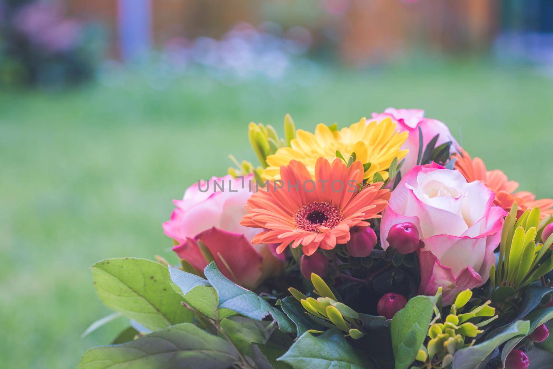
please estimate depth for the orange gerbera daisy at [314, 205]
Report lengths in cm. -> Approximately 48.5 cm.
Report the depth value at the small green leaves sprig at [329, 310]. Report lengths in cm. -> Approximately 44.2 cm.
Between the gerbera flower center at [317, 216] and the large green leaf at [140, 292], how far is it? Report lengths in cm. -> Approximately 12.7 cm.
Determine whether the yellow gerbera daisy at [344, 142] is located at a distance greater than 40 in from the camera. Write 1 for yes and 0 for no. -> 0
